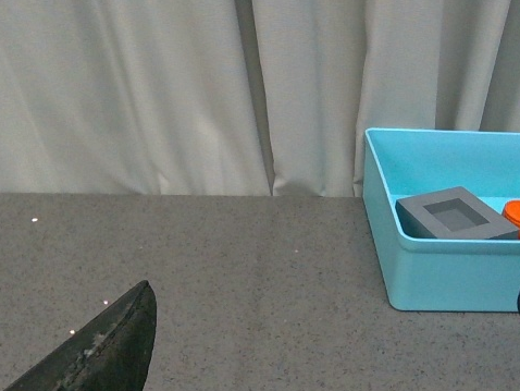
Prompt: Say whether the box located at (x=466, y=271) is less than 71 cm from the pincer tips.
Response: Yes

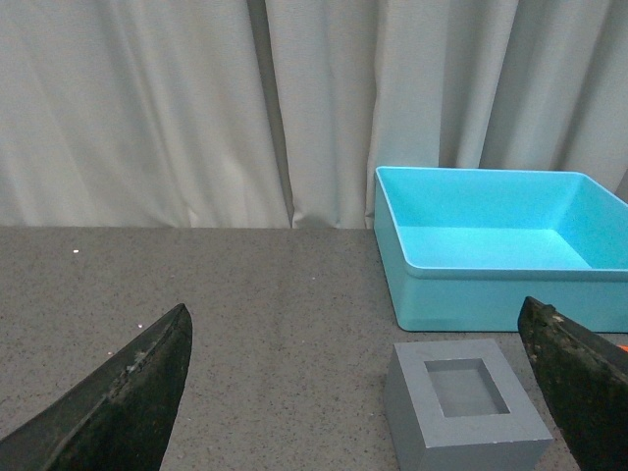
Prompt: Say whether the square-recess cube is less than 60 cm from the pincer tips.
Response: Yes

